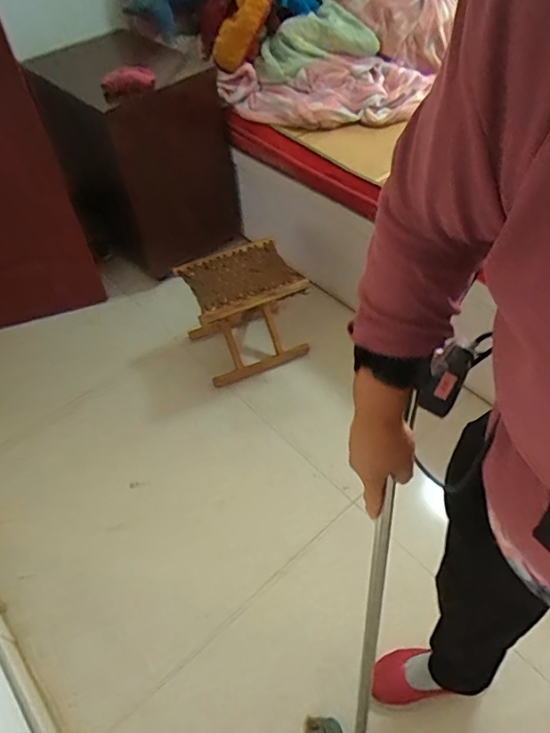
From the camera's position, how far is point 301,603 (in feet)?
3.731

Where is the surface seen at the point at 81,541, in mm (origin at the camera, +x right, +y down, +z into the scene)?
(-484, 438, 1278)

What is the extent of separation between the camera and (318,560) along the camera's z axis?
46.76 inches

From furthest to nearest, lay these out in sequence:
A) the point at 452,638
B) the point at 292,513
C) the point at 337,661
the point at 292,513 > the point at 337,661 > the point at 452,638

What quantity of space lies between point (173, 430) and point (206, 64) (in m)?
1.074

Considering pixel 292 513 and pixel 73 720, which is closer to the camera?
pixel 73 720

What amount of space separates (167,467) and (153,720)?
576 millimetres

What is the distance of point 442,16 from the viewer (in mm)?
1566

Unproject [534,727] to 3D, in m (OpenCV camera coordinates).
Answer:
(0.514, 0.716, 1.013)

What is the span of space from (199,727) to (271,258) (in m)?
1.168

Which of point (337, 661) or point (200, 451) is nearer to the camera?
point (337, 661)

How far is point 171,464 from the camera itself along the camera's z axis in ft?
4.619

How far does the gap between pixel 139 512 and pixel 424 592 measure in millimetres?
723

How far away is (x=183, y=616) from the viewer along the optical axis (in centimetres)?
118.2

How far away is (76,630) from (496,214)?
123.3 cm

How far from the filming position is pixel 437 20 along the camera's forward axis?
1569 millimetres

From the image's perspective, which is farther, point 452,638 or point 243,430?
point 243,430

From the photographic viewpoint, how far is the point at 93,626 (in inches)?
45.46

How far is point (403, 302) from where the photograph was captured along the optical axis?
1.395 ft

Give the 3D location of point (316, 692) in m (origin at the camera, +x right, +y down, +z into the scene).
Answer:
(0.085, 0.672, 1.052)

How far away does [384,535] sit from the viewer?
0.627 metres

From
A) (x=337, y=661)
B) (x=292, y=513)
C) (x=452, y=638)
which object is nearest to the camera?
(x=452, y=638)

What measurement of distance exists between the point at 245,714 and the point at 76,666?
374mm
